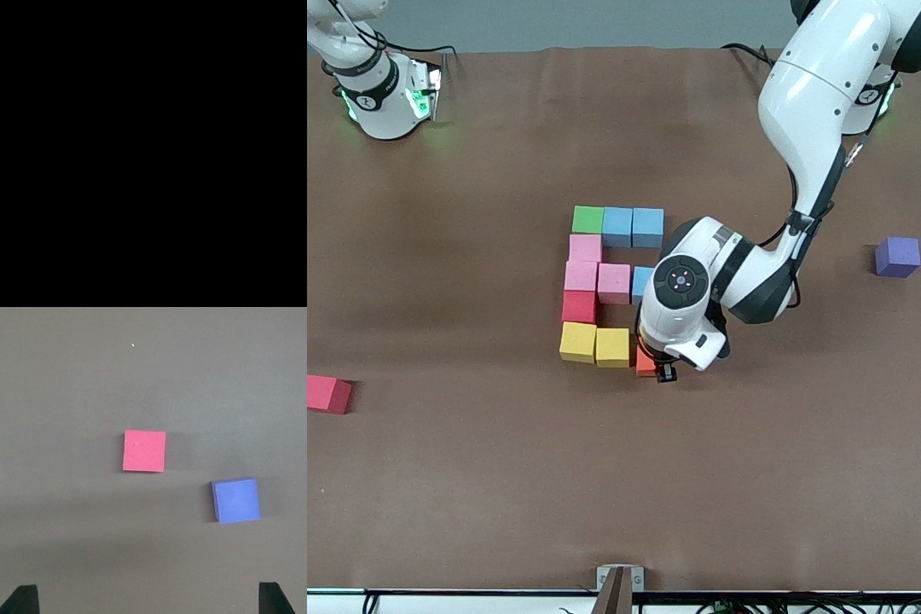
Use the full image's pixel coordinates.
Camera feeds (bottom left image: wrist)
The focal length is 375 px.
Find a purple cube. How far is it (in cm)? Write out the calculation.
Position in the image: (235, 501)
Edges: (213, 503), (258, 497)
Size in pixels = √((258 - 213)² + (503 - 497)²) = 45 px
Actual size ≈ 6.6 cm
Distance from the camera = focal length · actual size / size in pixels = 375 · 6.6 / 45 = 55.0 cm
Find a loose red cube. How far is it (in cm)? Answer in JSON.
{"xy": [144, 452], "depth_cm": 54.4}
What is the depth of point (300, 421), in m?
0.60
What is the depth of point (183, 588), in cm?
60.5
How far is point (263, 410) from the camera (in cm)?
60.3
